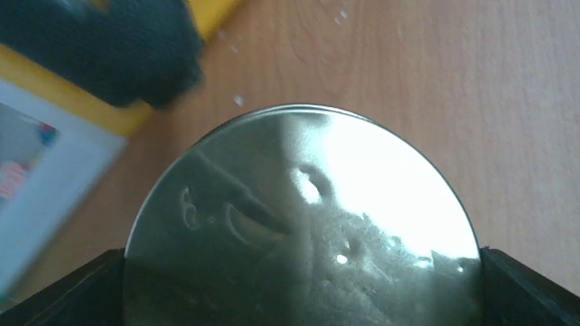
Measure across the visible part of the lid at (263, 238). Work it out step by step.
True size ≈ 7.8 cm
Opposite edges: (129, 238), (475, 238)
Size in pixels = 475 − 129 = 346 px
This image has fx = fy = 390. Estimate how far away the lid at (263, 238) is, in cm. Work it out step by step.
Distance = focal length × true size ÷ size in pixels = 390 × 7.8 ÷ 346 = 8.8 cm
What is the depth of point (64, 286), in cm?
7.2
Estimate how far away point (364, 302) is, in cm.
8.6
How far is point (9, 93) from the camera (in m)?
0.175
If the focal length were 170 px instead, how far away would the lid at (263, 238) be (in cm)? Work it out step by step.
Distance = focal length × true size ÷ size in pixels = 170 × 7.8 ÷ 346 = 3.8 cm
